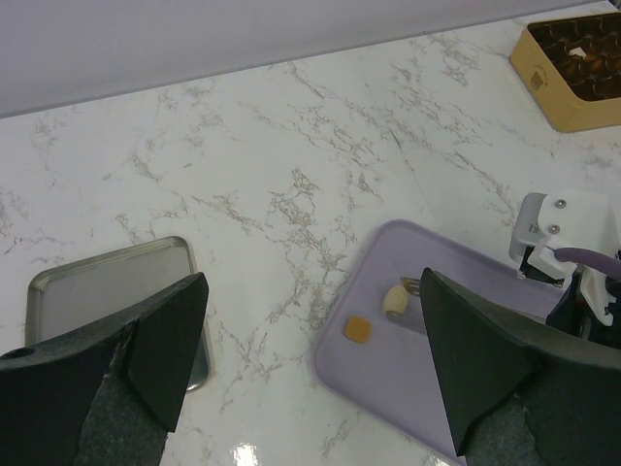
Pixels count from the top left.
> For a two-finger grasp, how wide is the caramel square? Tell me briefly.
roughly 1.1 inches
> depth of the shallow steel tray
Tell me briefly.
17.3 inches, roughly.
